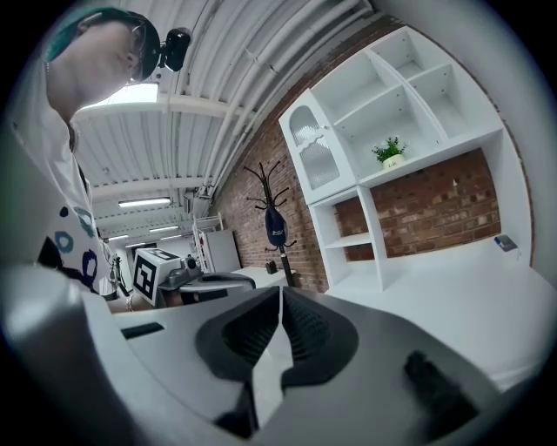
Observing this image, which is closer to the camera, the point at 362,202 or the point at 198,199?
the point at 362,202

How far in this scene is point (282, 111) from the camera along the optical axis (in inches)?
47.00

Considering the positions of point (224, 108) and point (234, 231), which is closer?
point (224, 108)

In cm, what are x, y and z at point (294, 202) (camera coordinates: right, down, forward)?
(14.0, -18.9, 124.8)

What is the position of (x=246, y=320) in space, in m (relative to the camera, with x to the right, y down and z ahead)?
(-0.019, 0.056, 0.063)

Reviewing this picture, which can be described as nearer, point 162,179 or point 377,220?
point 377,220

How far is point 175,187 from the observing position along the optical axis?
2.57 meters

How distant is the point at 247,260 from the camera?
2310 millimetres

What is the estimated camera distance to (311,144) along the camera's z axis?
0.65 m

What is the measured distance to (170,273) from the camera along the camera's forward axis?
16.0cm

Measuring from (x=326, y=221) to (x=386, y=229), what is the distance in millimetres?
387

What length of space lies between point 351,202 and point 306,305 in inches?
35.98

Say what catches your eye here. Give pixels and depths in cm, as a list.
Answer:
- door (314,150): 64.9 cm

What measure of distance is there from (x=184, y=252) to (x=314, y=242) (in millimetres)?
4814

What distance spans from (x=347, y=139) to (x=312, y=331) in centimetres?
89.6

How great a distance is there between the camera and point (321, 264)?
109.6 cm

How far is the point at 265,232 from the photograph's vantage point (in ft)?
5.68

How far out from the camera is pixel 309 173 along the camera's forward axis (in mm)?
704
